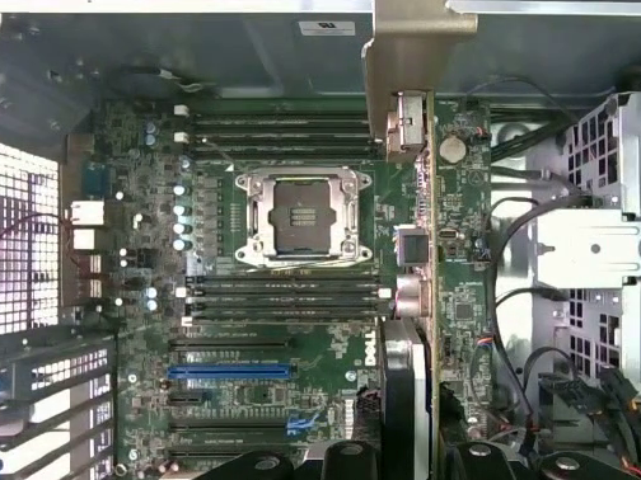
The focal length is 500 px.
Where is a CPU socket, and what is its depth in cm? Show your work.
Position in the image: (302, 208)
Opposite edges: (247, 217), (358, 217)
Apparent span = 358 - 247 = 111 px
True span ~ 8.3 cm
Distance from the camera = focal length * true span / apparent span = 500 * 8.3 / 111 = 37.4 cm
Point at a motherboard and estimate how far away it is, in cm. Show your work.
Position in the image: (265, 238)
Opposite edges: (105, 307), (483, 290)
Apparent span = sqrt((483 - 105)**2 + (307 - 290)**2) = 378 px
True span ~ 28.9 cm
Distance from the camera = focal length * true span / apparent span = 500 * 28.9 / 378 = 38.2 cm
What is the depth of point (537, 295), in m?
0.397
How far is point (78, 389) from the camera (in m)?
0.332
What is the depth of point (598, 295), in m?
0.341
